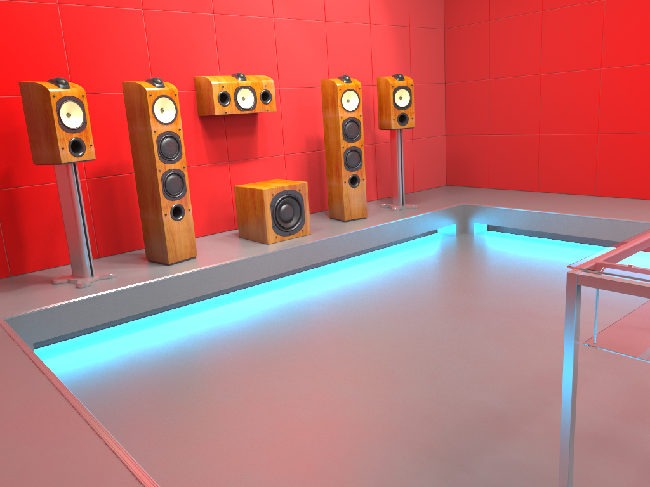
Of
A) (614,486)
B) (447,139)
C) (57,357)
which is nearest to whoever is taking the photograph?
(614,486)

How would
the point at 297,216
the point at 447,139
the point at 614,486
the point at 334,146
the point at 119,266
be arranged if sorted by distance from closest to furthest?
the point at 614,486, the point at 119,266, the point at 297,216, the point at 334,146, the point at 447,139

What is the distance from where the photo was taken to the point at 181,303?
3.30m

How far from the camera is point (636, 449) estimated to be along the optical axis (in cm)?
172

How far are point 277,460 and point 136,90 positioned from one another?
86.1 inches

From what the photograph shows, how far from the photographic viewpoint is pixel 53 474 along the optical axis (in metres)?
1.37

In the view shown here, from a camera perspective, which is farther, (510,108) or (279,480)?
(510,108)

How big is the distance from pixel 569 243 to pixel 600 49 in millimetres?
1545

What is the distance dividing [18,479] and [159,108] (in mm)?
2203

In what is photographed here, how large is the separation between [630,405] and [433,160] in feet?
12.5

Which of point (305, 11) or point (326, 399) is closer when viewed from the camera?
point (326, 399)

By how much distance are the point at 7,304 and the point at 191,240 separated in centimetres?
102

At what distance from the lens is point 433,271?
3688 mm

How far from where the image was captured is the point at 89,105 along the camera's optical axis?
11.1 feet

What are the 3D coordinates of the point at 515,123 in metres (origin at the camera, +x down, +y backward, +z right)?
(-1.06, -5.01, 1.69)

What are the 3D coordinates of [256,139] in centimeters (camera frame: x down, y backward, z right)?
(-77, -417, -51)

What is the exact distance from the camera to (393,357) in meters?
2.46

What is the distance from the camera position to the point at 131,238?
3.66 meters

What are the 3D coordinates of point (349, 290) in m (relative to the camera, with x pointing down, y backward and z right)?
(0.28, -3.41, 0.15)

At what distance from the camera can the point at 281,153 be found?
14.2ft

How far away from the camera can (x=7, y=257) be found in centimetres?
320

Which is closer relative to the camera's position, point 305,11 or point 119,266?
point 119,266

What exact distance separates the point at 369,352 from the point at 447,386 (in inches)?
17.7
